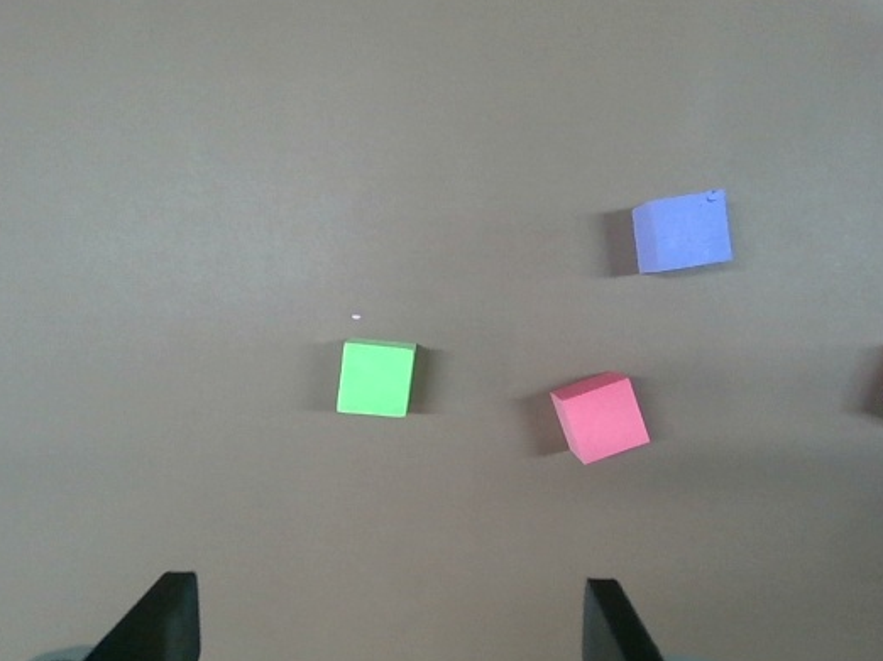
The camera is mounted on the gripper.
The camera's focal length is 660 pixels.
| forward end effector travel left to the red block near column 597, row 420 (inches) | 15.6 |
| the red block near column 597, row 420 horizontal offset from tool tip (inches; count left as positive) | -5.9 |
